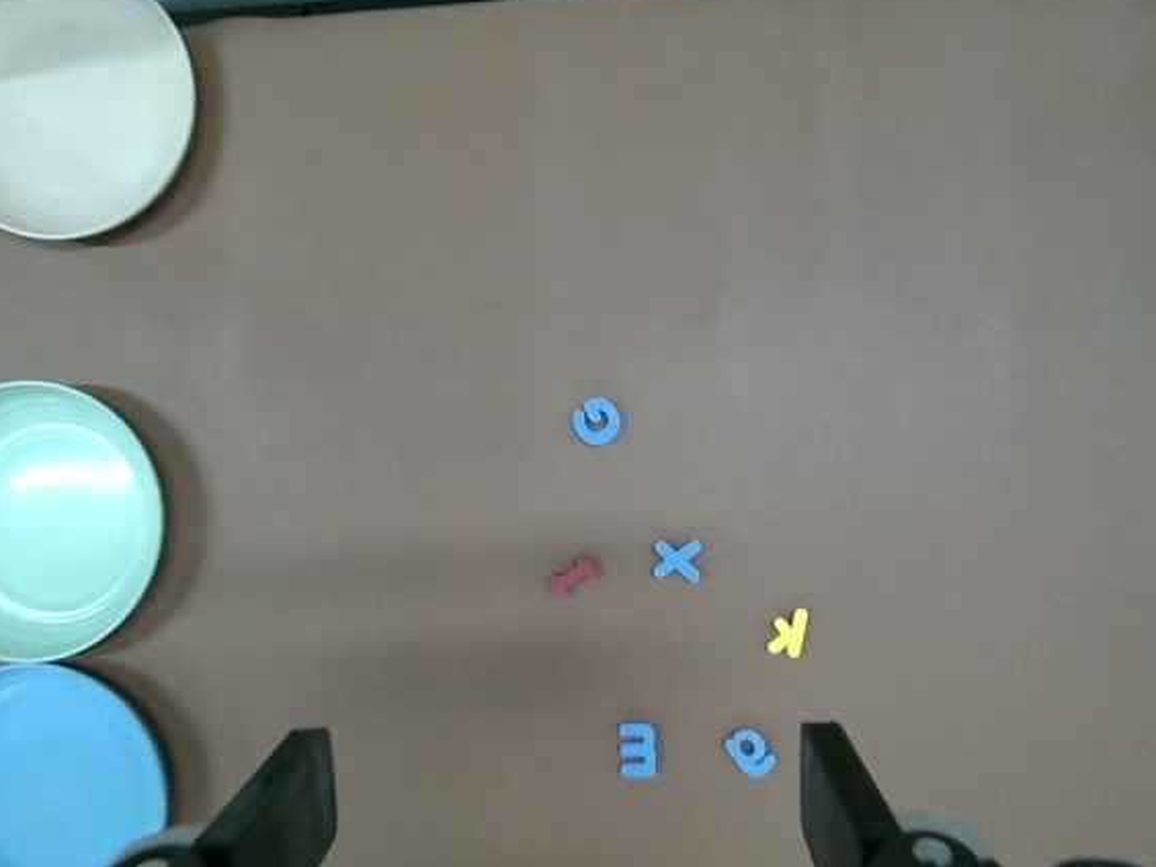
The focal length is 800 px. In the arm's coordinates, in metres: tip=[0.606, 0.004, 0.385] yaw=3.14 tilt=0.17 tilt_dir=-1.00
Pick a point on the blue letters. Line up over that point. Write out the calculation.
Blue letters: at (640, 751)
Where the gripper would land: (653, 548)
Error right in the image ≈ -0.011 m
Error up in the image ≈ -0.139 m
Image right, in the arm's axes = (cos(yaw), sin(yaw)) = (cos(3.14), sin(3.14)) = (-1.000, 0.002)
Image up, in the arm's axes = (-sin(yaw), cos(yaw)) = (-0.002, -1.000)
Move = error right × image right + error up × image up = -0.011 × (-1.000, 0.002) + (-0.139) × (-0.002, -1.000) = (0.011, 0.139) m
Goal = tip + move = (0.606, 0.004) + (0.011, 0.139) = (0.617, 0.143) m
Length of the move = √(0.011² + 0.139²) = 0.139 m
Lined up before the move (within 0.02 m)? 0.139 ≥ 0.02, so no
